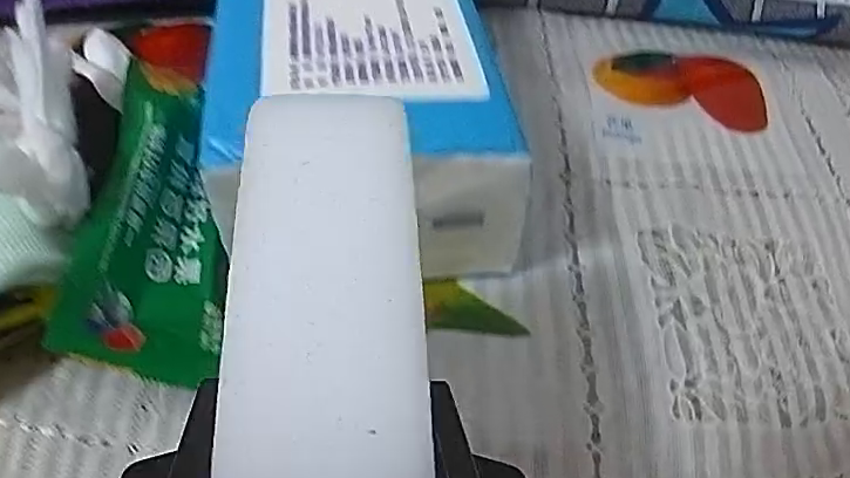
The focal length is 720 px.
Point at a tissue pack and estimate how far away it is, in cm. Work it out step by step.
Position in the image: (369, 32)
Edges: (206, 89), (509, 89)
Size in pixels = 509 - 206 = 303 px
Actual size ≈ 8.7 cm
Distance = focal length · actual size / size in pixels = 720 · 8.7 / 303 = 20.7 cm
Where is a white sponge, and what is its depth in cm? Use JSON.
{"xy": [321, 336], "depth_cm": 9.6}
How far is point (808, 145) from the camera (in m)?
0.259
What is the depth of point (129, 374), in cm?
20.4
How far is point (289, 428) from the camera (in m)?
0.089
